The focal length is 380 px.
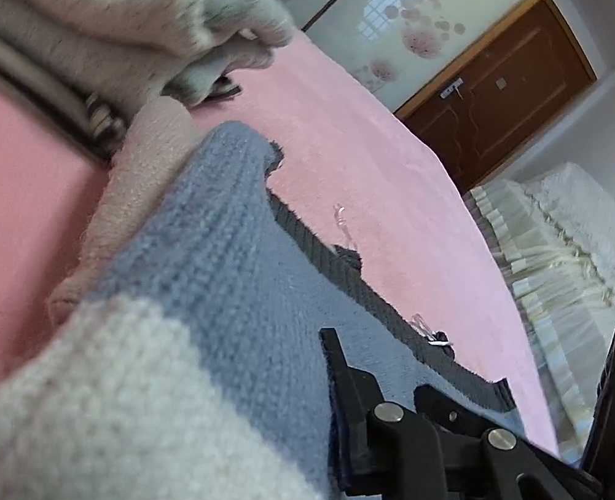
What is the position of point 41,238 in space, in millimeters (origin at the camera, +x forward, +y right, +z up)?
(124, -106, 4)

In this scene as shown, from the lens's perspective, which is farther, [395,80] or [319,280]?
[395,80]

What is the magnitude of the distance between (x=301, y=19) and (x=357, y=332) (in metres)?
2.04

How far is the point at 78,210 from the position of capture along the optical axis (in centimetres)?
14.8

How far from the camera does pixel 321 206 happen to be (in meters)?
0.34

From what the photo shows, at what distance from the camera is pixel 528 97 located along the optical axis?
2.50 m

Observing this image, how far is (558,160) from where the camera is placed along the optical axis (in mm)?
2421

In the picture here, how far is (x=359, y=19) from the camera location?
1.78m

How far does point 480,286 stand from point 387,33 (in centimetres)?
171.2

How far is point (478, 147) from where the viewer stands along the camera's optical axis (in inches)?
110.44

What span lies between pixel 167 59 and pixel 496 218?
1.88 meters

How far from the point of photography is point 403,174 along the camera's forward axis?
75.7cm

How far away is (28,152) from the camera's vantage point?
14.1cm

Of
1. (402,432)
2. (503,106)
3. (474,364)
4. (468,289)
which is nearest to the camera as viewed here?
(402,432)

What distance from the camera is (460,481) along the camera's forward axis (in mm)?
68

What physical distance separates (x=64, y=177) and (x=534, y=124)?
131.97 inches

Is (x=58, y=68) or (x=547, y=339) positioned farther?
(x=547, y=339)

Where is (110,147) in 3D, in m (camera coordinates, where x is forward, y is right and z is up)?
(0.174, -0.102, 0.054)

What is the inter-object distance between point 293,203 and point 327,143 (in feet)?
0.70

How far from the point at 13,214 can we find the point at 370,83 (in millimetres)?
2146

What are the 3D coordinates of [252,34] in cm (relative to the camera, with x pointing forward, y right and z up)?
(25.4, -3.9, 16.5)

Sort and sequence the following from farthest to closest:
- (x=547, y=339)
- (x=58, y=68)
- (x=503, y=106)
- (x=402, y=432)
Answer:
1. (x=503, y=106)
2. (x=547, y=339)
3. (x=58, y=68)
4. (x=402, y=432)

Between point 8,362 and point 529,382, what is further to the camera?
point 529,382
